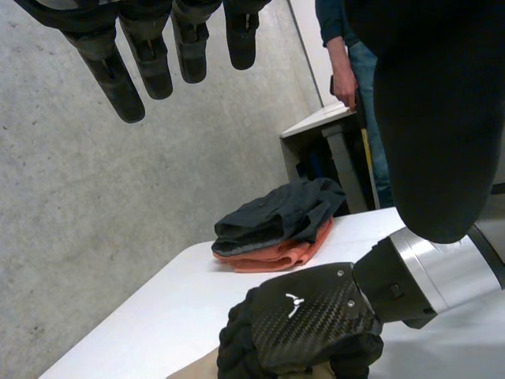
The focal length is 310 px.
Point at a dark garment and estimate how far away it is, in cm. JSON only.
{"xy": [293, 211], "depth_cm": 57.4}
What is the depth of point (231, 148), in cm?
129.7
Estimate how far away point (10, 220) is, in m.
0.577
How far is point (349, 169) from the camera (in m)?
1.678
